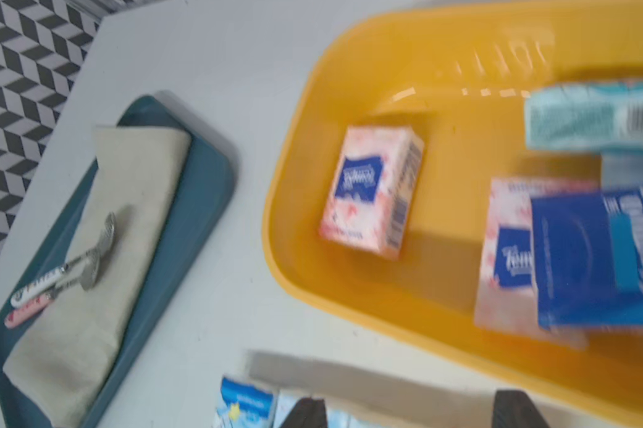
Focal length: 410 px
the pink-white plastic-wrapped tissue pack at column 367, row 209_width: 5cm
the pink-white plastic-wrapped tissue pack at column 367, row 209 estimated length: 7cm
nearer the camera, the pink-white plastic-wrapped tissue pack at column 367, row 209 or the pale blue pack at column 638, row 115: the pale blue pack
